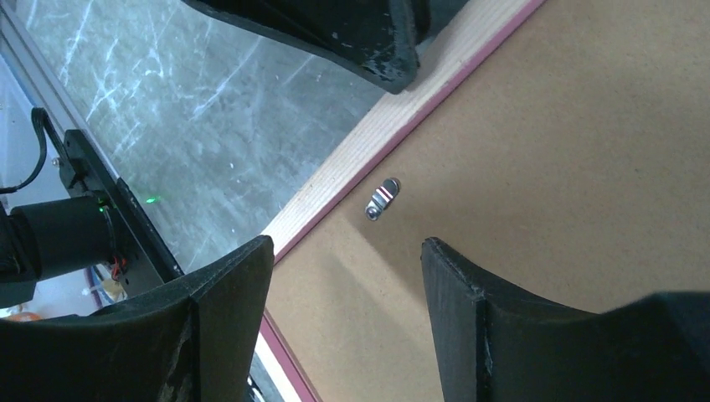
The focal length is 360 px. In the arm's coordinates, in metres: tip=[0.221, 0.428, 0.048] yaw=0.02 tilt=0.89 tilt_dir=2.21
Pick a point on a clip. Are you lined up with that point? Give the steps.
Clip: pixel (383, 198)
Going straight down, the gripper lands at: (378, 232)
Offset right in the picture: about 0.003 m
Offset up in the picture: about 0.016 m
Picture right, in the arm's axes = (cos(yaw), sin(yaw)) = (cos(0.02), sin(0.02)) = (1.000, 0.020)
Picture up, in the arm's axes = (-sin(yaw), cos(yaw)) = (-0.020, 1.000)
Move = offset right * picture right + offset up * picture up = 0.003 * (1.000, 0.020) + 0.016 * (-0.020, 1.000) = (0.003, 0.016) m
Goal = tip + move = (0.221, 0.428) + (0.003, 0.016) = (0.224, 0.444) m
Distance to move = sqrt(0.003^2 + 0.016^2) = 0.016 m
Lined up (within 0.02 m)? 0.016 < 0.02, so yes
